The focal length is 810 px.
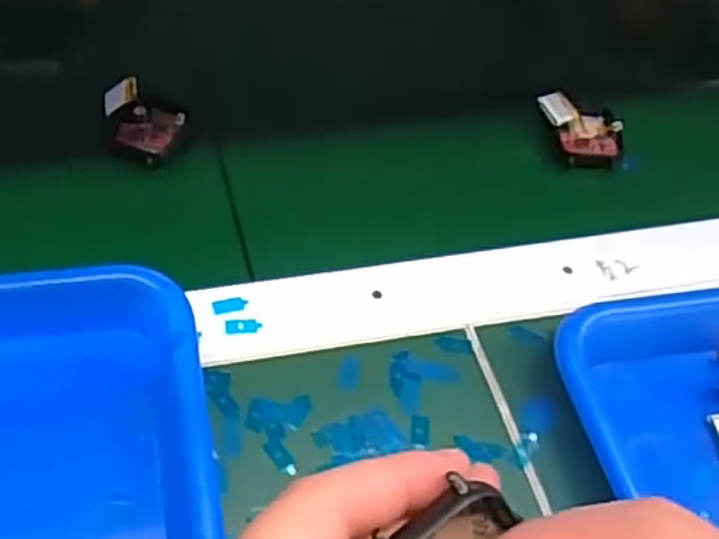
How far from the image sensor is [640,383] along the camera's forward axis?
390 mm

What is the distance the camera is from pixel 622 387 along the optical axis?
38.6 centimetres

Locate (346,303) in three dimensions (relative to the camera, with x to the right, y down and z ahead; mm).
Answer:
(-8, 16, 389)

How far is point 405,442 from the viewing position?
1.169ft

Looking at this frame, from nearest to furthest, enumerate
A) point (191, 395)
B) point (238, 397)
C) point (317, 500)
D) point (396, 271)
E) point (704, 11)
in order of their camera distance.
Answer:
point (317, 500) < point (191, 395) < point (238, 397) < point (396, 271) < point (704, 11)

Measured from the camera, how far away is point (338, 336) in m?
0.379

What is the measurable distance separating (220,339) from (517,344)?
0.138m

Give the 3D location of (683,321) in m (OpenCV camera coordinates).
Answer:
(0.144, 0.023, 0.400)

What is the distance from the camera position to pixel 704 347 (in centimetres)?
40.3

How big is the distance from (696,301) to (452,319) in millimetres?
112

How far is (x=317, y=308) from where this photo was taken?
38.3cm

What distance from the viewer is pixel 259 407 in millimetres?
352

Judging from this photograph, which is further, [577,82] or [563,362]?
[577,82]

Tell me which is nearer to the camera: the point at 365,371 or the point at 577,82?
the point at 365,371

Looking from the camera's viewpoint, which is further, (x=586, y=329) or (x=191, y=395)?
(x=586, y=329)

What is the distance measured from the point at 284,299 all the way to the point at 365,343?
0.141 feet

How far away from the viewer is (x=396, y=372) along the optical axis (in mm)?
374

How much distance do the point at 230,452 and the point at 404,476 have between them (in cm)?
15.4

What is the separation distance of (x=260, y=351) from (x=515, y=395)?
11.5 centimetres

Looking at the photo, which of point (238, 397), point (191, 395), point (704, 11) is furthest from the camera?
point (704, 11)

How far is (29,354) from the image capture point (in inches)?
13.31

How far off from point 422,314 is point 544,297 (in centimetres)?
6.0

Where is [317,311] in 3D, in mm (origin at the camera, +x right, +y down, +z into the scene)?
(-21, 20, 383)
